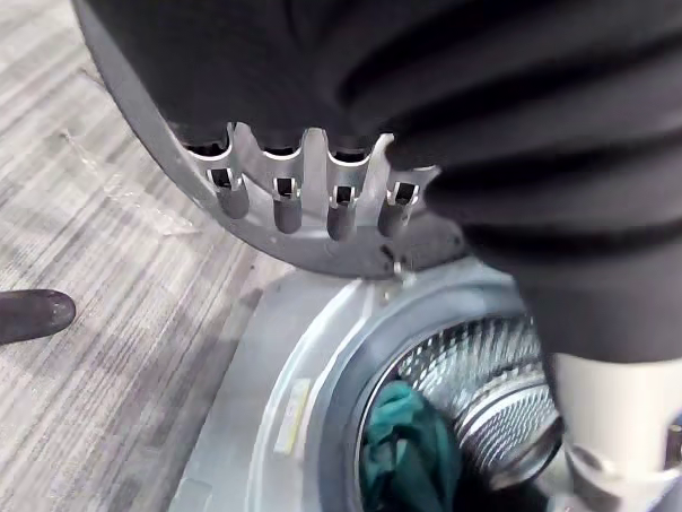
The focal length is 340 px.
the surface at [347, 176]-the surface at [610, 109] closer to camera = the surface at [610, 109]
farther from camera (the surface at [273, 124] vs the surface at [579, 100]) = the surface at [273, 124]
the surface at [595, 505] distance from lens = 20.2 centimetres
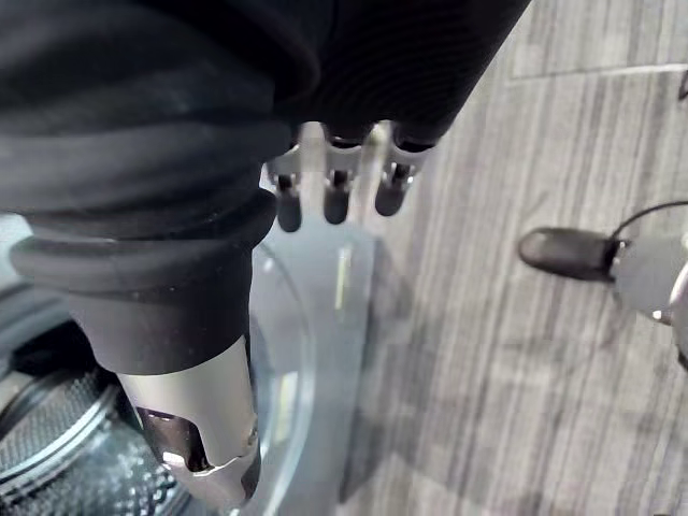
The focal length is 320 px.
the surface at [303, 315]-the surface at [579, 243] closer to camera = the surface at [303, 315]
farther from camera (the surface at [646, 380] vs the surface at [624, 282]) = the surface at [646, 380]
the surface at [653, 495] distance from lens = 43.0 centimetres
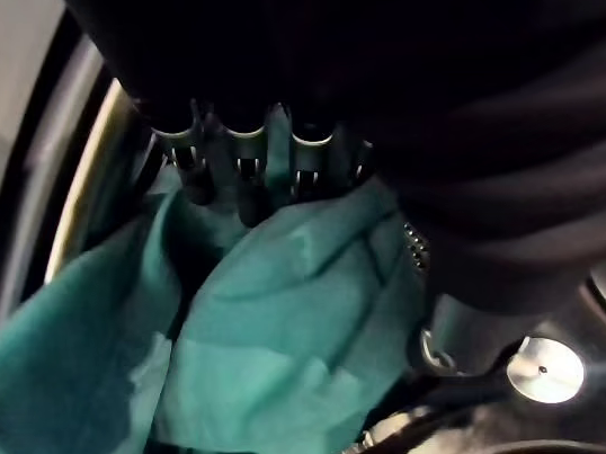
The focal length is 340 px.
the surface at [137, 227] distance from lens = 13.9 centimetres
